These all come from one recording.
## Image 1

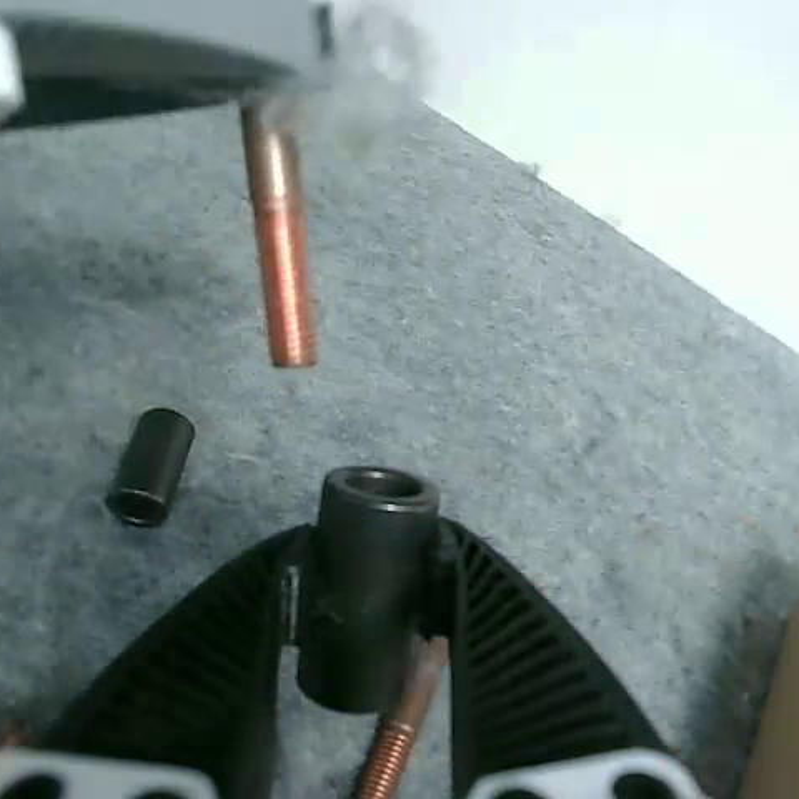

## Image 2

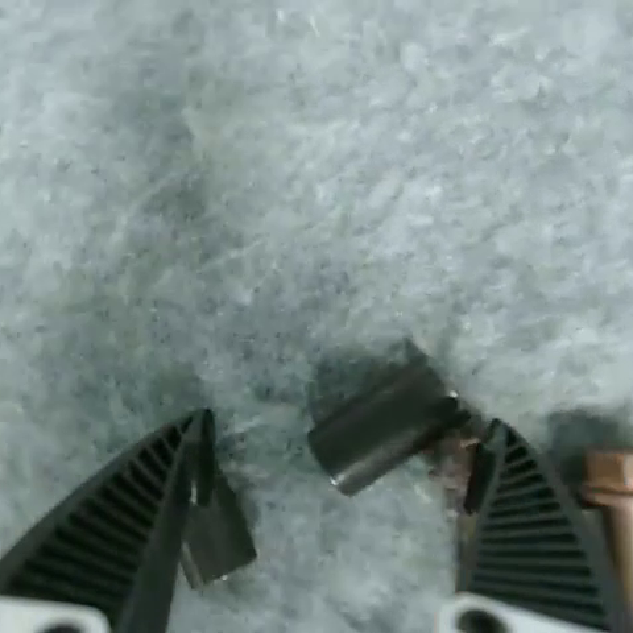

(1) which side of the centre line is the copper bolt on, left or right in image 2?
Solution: right
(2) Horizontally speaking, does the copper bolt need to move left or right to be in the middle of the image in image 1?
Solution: right
